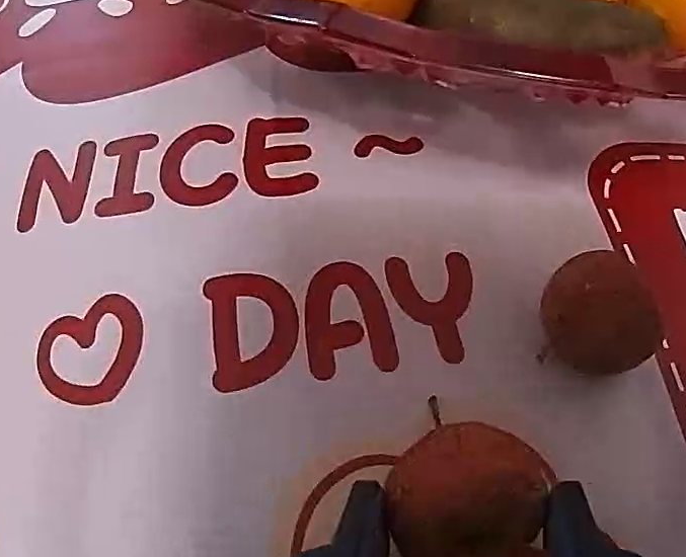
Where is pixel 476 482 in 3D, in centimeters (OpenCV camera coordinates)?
(2.4, 3.8, 10.8)

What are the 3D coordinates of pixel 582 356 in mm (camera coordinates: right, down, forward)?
(56, 18, 137)

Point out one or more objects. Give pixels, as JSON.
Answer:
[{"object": "pink glass fruit bowl", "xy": [563, 72]}]

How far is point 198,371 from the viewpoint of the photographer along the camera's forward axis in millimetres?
147

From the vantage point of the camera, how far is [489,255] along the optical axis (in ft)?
0.551

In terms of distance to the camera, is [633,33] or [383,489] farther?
[633,33]

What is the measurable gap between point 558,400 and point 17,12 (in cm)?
25.8

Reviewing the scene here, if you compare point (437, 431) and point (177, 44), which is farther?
point (177, 44)

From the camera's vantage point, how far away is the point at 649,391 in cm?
14.8

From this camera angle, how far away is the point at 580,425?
0.143m

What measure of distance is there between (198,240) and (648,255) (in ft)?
0.429

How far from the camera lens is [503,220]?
0.574ft

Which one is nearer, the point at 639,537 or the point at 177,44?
the point at 639,537

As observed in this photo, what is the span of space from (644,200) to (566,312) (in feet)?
0.238

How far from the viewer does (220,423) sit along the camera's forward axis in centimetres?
14.0

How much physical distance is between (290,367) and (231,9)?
82 millimetres

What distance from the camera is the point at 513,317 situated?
15.8 cm

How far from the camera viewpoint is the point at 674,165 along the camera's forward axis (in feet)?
0.635
